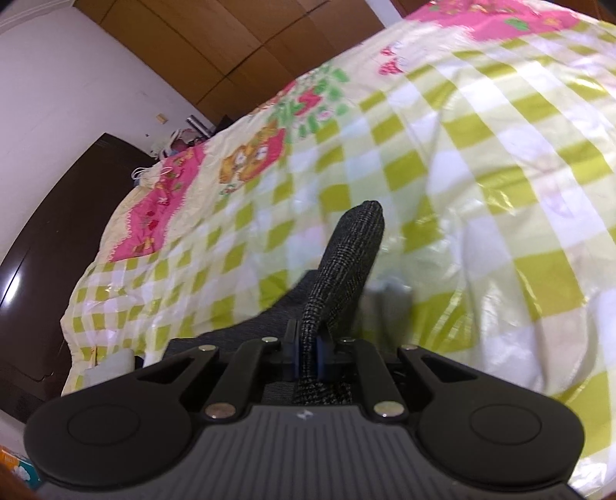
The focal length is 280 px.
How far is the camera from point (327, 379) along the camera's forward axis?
88 millimetres

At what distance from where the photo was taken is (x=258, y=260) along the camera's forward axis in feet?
1.469

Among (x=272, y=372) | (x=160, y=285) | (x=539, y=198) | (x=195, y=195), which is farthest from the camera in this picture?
(x=195, y=195)

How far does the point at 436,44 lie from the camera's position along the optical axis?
0.456 metres

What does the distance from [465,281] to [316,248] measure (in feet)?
0.658

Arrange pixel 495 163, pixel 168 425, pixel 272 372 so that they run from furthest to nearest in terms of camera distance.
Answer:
1. pixel 495 163
2. pixel 272 372
3. pixel 168 425

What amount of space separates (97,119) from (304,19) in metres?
1.585

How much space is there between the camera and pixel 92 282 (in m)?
0.821

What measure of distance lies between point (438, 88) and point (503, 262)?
316mm

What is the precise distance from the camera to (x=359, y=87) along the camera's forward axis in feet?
1.806

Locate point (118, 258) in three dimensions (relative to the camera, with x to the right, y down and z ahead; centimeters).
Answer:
(-67.4, 0.8, 88.6)

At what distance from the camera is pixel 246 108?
7.029ft

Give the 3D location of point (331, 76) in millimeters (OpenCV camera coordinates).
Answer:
(85, -552, 752)

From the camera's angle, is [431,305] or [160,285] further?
[160,285]

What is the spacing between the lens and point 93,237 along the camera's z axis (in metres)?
1.064

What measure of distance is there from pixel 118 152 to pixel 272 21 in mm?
1402

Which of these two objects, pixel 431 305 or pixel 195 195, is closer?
pixel 431 305

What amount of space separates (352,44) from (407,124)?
188.7 cm

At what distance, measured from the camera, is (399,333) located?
23.6cm

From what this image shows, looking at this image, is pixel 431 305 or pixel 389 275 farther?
pixel 389 275

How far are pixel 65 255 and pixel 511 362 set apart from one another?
1.423 meters

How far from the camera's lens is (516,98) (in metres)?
0.256

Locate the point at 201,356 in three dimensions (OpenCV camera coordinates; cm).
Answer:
(-3.1, 3.0, 7.9)
